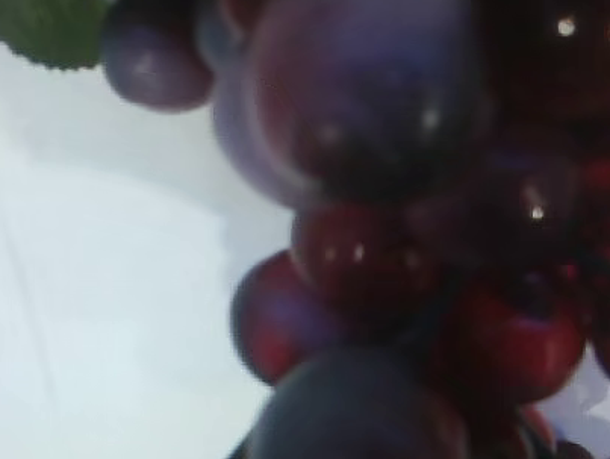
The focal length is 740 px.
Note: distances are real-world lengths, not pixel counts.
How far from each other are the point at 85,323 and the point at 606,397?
0.128 m

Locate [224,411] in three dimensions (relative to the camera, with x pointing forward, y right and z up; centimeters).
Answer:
(19.1, -2.0, -4.6)

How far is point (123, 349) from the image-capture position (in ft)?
0.600

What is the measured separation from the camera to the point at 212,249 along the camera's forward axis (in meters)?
0.169

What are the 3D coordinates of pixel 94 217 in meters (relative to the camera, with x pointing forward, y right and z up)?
(0.167, -0.045, 0.003)

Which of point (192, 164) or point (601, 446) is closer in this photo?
point (192, 164)

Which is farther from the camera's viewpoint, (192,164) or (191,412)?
(191,412)

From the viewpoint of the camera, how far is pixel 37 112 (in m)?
0.156

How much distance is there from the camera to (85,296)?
17.6 cm

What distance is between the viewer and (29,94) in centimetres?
15.4

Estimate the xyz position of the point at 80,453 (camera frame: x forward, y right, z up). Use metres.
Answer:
(0.199, -0.057, -0.057)

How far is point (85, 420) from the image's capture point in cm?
19.3

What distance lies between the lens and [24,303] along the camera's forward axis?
178 mm

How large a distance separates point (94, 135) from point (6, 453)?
9.2 cm

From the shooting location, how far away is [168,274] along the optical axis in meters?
0.173

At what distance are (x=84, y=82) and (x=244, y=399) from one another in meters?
0.085

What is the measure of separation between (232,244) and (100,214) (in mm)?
29

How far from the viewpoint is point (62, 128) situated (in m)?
0.158

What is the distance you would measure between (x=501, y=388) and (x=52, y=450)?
143 mm

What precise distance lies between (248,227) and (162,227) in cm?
1.9
